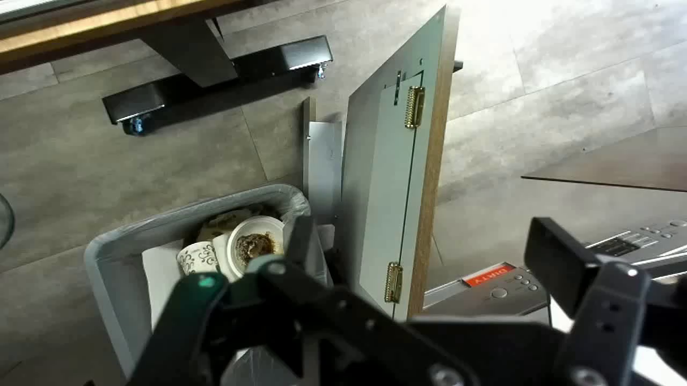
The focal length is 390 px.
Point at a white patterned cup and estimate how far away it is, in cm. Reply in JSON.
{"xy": [196, 258], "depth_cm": 86.2}
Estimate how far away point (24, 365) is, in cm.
115.9
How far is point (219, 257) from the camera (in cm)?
88.8
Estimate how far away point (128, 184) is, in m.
1.20
